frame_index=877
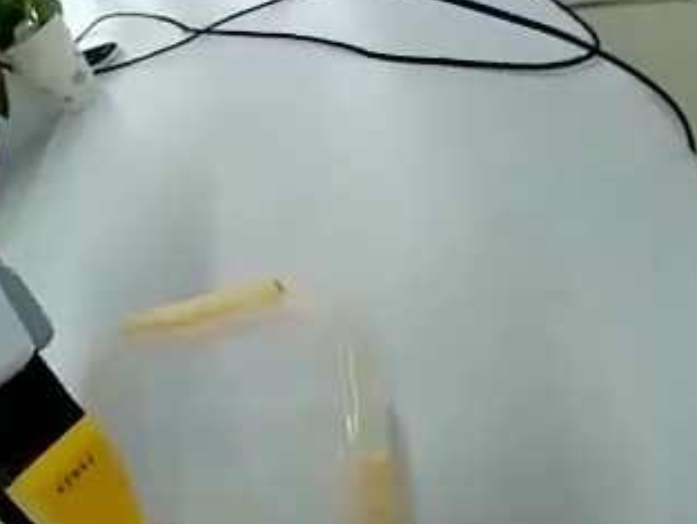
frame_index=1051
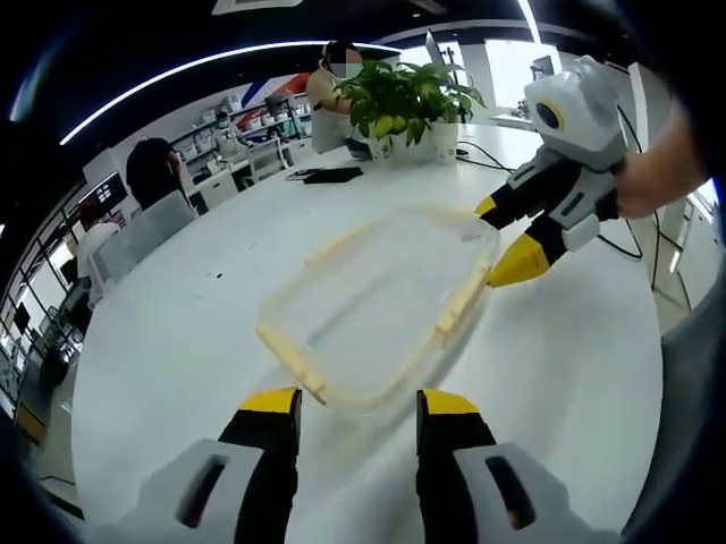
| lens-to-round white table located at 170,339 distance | 24.8cm |
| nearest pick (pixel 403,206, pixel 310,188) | pixel 403,206 |
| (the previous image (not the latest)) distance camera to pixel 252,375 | 21.4cm |
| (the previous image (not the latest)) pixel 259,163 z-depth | 29.7cm |
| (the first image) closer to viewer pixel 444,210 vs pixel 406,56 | pixel 444,210 |
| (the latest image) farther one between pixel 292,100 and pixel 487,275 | pixel 292,100 |
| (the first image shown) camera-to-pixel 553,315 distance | 19.1cm |
